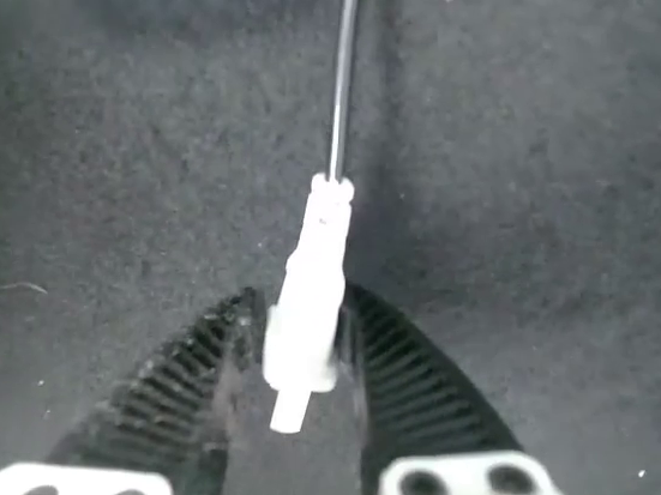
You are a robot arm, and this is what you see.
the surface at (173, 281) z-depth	137 mm
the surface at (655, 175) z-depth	117 mm
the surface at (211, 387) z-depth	97 mm
